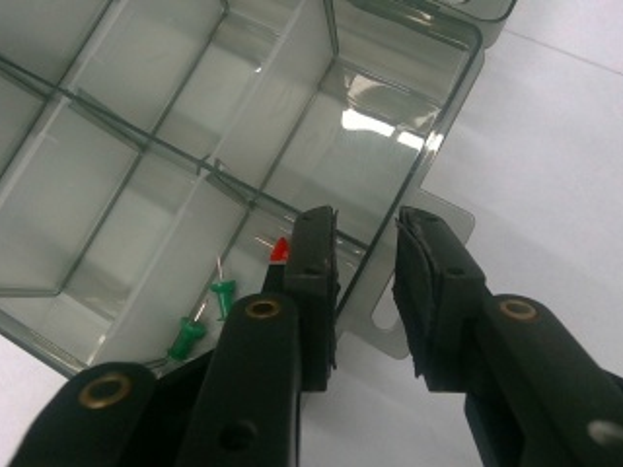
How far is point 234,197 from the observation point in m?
0.135

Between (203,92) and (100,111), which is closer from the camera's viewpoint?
(100,111)

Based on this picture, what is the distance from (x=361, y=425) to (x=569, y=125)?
0.123 m

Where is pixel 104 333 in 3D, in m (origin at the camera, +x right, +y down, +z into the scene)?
(-0.073, 0.036, 0.154)

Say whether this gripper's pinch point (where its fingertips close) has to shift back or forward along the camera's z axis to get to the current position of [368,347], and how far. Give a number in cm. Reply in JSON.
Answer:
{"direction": "forward", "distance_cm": 2.7}

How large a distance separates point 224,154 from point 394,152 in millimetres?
61

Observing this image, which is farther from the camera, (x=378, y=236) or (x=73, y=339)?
(x=73, y=339)

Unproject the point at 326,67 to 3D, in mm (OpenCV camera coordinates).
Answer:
(6, -60, 153)

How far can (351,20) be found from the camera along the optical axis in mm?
151

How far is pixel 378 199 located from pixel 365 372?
0.191 ft

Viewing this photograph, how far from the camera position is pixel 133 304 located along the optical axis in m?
0.112

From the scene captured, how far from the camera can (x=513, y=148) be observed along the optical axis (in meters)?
0.142

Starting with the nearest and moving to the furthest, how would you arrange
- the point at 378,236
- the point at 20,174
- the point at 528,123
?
the point at 378,236
the point at 20,174
the point at 528,123

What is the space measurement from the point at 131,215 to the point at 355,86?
9.4 centimetres

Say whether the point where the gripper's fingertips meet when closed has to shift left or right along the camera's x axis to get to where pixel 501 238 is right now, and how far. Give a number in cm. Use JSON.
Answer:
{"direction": "right", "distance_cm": 4.9}

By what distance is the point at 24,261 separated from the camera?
0.137 metres

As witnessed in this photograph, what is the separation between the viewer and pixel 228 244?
151mm

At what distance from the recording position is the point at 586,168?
137 millimetres

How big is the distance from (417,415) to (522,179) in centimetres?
8.5

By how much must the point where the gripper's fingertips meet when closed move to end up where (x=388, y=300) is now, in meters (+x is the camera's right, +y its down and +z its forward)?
(0.006, 0.011, -0.001)

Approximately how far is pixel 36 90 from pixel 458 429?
0.633 feet

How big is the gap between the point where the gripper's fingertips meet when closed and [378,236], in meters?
0.021

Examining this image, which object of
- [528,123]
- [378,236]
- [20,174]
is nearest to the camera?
[378,236]

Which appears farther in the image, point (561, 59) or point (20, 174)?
point (561, 59)

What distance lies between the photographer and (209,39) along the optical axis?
0.164m

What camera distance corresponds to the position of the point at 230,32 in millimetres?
163

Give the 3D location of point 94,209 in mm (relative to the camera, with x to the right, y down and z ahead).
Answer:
(-77, -9, 154)
